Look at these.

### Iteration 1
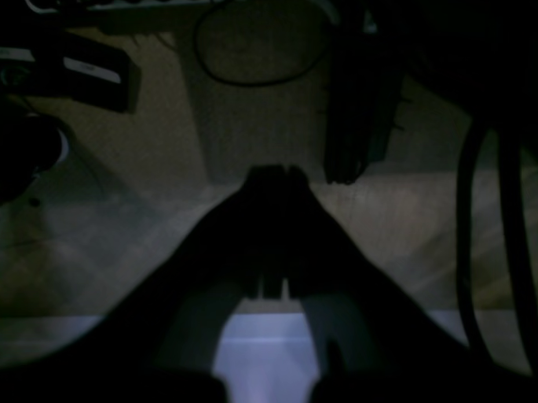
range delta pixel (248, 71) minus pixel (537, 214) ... -309 mm

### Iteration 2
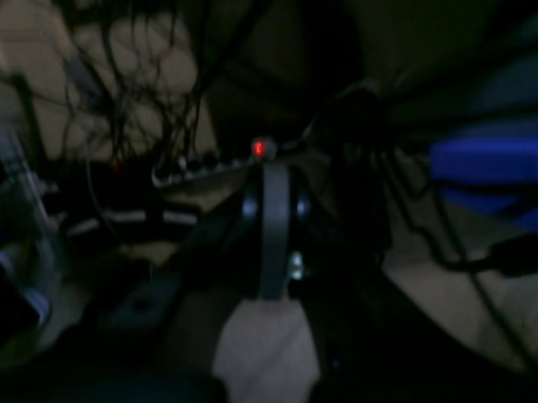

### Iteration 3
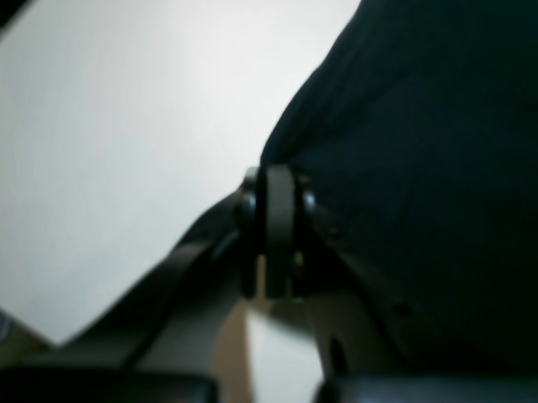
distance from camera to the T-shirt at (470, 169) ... 170 mm
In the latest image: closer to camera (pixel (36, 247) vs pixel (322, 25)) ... pixel (36, 247)

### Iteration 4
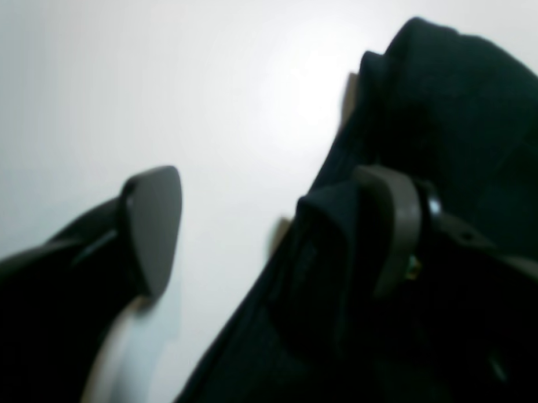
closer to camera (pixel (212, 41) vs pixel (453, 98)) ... pixel (453, 98)
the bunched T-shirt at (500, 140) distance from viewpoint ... 119 mm
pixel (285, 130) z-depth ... 136 mm
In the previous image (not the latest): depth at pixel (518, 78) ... 177 mm
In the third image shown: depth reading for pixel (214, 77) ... 205 mm
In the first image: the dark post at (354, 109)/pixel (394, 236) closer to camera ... the dark post at (354, 109)
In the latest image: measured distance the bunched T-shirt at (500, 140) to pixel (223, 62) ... 115 mm
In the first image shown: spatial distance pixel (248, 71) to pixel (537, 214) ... 907 mm
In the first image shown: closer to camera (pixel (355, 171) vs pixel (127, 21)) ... pixel (127, 21)
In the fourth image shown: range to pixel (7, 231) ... 125 mm
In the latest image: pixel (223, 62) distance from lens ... 137 mm
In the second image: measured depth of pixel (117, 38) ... 264 mm
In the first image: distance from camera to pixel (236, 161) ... 717 mm
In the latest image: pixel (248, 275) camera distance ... 128 mm
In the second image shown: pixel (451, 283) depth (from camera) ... 293 mm
